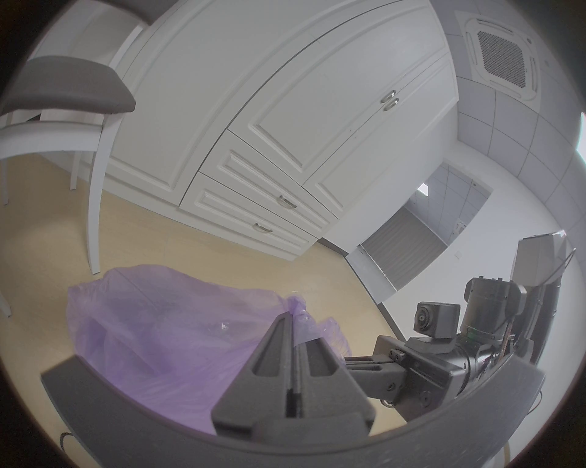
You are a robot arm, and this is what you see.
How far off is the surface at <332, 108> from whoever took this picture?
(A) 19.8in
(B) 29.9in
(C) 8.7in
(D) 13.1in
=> (A) 19.8in
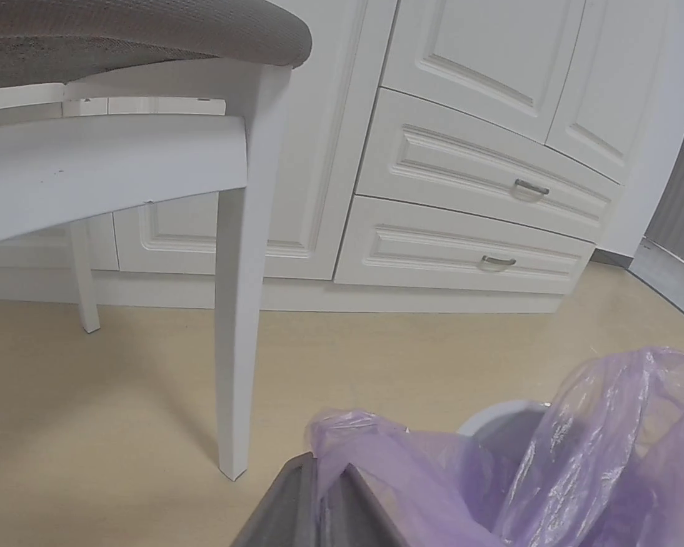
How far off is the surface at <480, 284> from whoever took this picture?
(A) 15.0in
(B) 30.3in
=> (B) 30.3in
